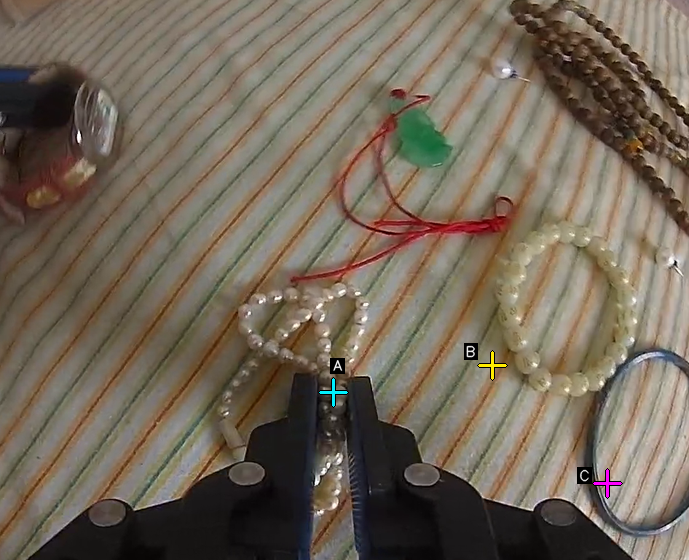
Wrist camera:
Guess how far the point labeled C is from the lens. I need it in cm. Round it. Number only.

12

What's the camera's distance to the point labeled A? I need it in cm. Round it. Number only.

12

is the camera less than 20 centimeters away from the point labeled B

Yes.

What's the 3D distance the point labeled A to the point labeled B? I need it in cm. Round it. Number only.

5

